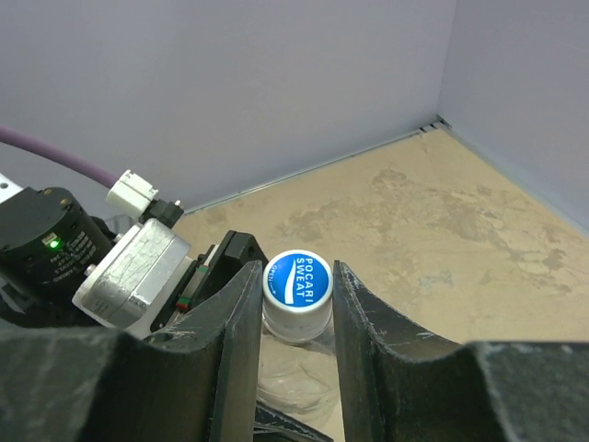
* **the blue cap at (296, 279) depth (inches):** 5
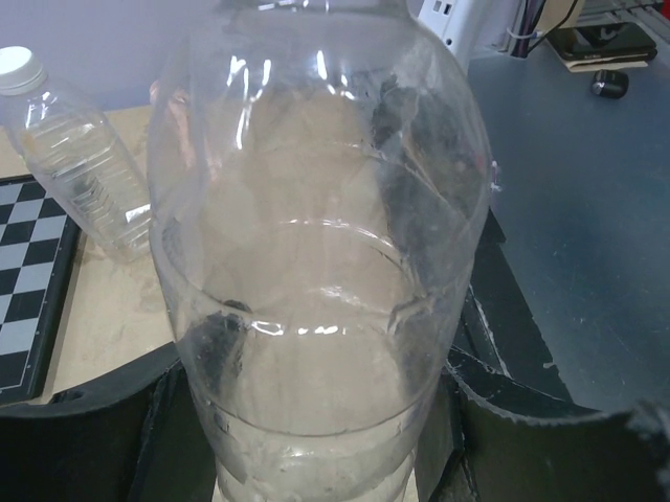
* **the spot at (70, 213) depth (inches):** 16
